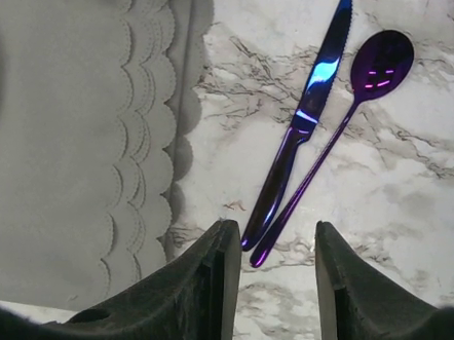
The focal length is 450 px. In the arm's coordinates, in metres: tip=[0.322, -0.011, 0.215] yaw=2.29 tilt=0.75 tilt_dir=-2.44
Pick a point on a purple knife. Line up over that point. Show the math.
Purple knife: at (306, 119)
Spot straight below the gripper: (282, 166)
Error right in the image ≈ 0.018 m
Error up in the image ≈ 0.036 m
Image right, in the arm's axes = (cos(yaw), sin(yaw)) = (cos(2.29), sin(2.29)) = (-0.659, 0.752)
Image up, in the arm's axes = (-sin(yaw), cos(yaw)) = (-0.752, -0.659)
Move = error right · image right + error up · image up = 0.018 · (-0.659, 0.752) + 0.036 · (-0.752, -0.659) = (-0.039, -0.010) m
Target = tip + move = (0.322, -0.011) + (-0.039, -0.010) = (0.283, -0.021) m
Distance to move = √((-0.039)² + (-0.010)²) = 0.040 m
Already lined up (within 0.02 m)? 0.040 ≥ 0.02, so no
